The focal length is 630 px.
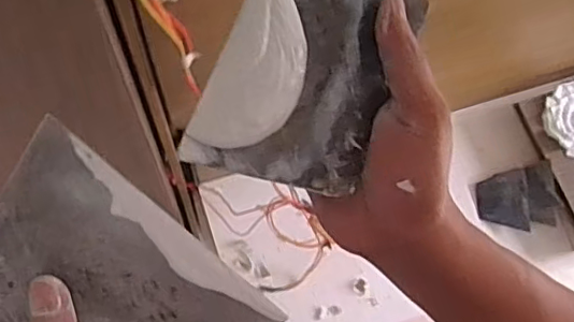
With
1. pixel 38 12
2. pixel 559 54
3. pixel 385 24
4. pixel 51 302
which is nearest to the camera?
pixel 51 302

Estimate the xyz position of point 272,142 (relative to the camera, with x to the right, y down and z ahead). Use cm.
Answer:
(-0.8, -0.9, 32.1)

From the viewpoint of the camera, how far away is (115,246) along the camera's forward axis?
0.933ft

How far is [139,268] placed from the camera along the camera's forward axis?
0.939ft

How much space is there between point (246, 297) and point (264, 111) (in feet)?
0.298

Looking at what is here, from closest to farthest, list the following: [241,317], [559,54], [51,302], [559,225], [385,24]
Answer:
1. [51,302]
2. [241,317]
3. [385,24]
4. [559,225]
5. [559,54]

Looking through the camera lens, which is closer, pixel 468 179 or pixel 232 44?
pixel 232 44

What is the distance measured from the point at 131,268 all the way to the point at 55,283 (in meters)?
0.035

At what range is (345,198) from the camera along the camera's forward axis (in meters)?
0.338

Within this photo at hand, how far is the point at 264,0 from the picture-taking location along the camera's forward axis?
1.015 ft

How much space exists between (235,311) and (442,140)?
0.426ft

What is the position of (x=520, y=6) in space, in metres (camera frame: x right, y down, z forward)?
(0.579, -0.384, 1.647)

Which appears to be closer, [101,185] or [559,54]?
[101,185]

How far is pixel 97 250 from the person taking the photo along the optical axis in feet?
0.926

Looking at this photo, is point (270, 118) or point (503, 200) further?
point (503, 200)

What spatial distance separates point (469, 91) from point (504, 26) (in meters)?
0.202

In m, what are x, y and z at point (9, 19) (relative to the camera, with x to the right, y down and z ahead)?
(-0.227, -0.115, 0.494)

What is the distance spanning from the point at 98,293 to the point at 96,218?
0.115ft

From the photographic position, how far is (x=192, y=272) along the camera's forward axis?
0.290 metres

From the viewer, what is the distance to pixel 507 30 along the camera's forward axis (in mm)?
1692

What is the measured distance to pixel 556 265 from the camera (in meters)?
1.422

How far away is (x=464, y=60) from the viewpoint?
5.874ft

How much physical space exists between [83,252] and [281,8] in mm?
152
